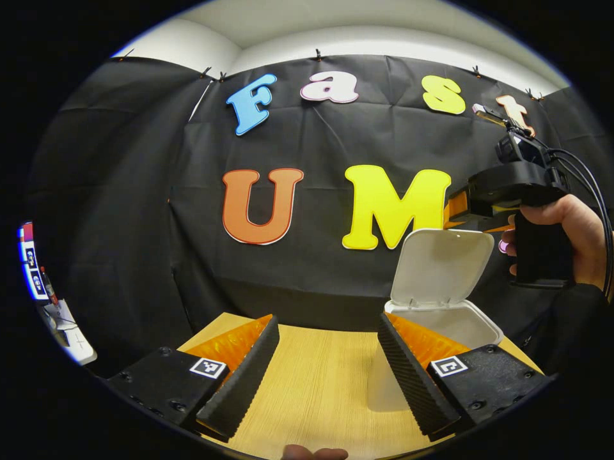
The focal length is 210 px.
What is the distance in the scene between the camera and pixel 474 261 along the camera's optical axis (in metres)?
0.268

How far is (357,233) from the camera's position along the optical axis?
0.595 metres

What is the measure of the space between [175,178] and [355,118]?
715 millimetres

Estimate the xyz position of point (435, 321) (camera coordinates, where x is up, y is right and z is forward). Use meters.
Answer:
(-0.209, 0.251, 0.312)

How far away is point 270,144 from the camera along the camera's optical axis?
0.644 m

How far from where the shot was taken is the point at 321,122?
608mm

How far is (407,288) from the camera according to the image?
324mm

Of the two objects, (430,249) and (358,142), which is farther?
(358,142)

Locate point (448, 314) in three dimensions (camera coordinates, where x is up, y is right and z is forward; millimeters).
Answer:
(-190, 274, 302)

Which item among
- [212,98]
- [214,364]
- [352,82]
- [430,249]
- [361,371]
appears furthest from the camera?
[212,98]

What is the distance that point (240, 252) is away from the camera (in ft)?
2.164

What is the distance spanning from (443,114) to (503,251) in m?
0.589

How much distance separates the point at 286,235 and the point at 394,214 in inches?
13.34

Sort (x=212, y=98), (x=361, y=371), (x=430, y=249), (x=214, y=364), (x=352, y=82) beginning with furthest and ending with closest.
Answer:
(x=212, y=98), (x=352, y=82), (x=361, y=371), (x=430, y=249), (x=214, y=364)

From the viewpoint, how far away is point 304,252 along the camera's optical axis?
0.624 m

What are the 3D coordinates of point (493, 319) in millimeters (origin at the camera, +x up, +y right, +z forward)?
(-397, 705, 463)

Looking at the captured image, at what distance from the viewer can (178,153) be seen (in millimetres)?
658

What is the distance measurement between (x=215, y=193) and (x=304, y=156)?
341 millimetres

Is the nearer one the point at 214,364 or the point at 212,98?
the point at 214,364

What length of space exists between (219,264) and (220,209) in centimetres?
21.8

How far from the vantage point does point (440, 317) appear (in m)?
0.308

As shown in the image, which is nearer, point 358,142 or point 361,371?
point 361,371

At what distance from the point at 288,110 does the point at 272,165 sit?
25.4cm
